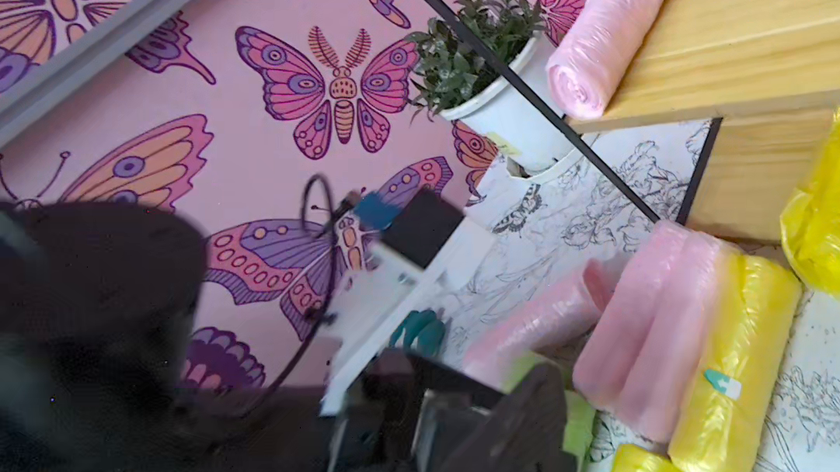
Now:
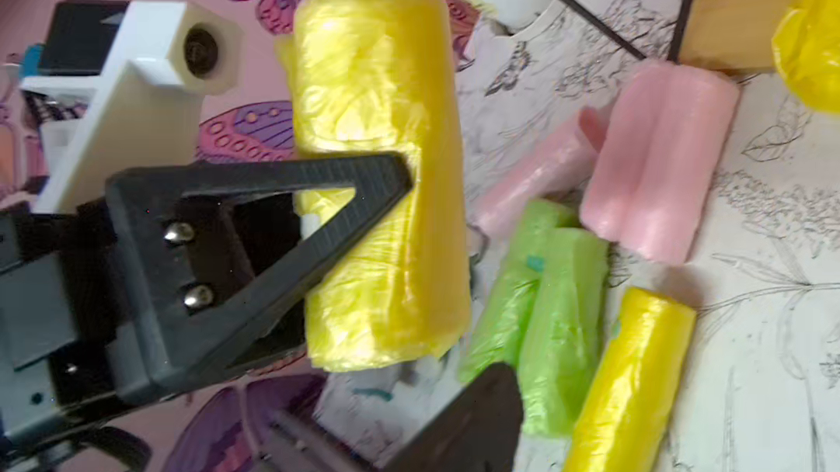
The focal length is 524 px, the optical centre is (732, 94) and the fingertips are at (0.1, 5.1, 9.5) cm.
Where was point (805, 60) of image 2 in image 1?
[809, 240]
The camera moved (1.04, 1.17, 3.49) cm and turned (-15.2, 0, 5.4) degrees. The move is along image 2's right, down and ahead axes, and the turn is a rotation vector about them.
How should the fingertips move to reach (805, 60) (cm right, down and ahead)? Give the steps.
Same point in image 1: (809, 240)
Lens distortion: small, but non-square pixels can throw off triangulation
Estimated depth: about 34.1 cm
Right of the camera = (x - centre x) * depth / focal length = (805 - 732) * 34.1 / 524 = 4.8 cm
Down from the camera = (y - centre y) * depth / focal length = (60 - 94) * 34.1 / 524 = -2.2 cm
From the fingertips = (right, down, depth) - fingertips = (4.8, -2.2, 34.1) - (0.1, 5.1, 9.5) = (4.7, -7.3, 24.6) cm
If I closed now, would that point be between the fingertips? no
